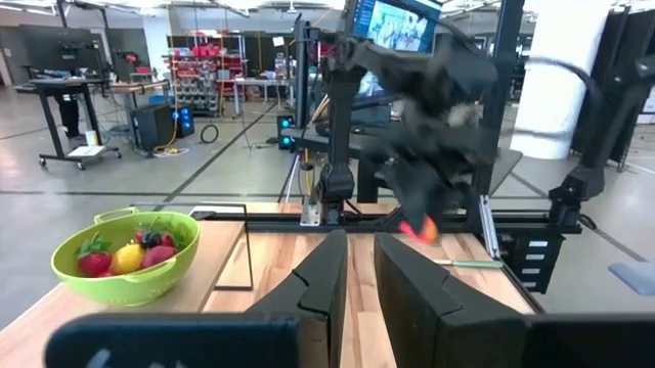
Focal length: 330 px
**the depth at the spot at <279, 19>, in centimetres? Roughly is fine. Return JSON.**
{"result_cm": 415}

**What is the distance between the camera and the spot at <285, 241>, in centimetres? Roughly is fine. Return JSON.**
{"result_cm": 65}

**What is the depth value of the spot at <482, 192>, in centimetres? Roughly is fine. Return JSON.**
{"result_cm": 66}

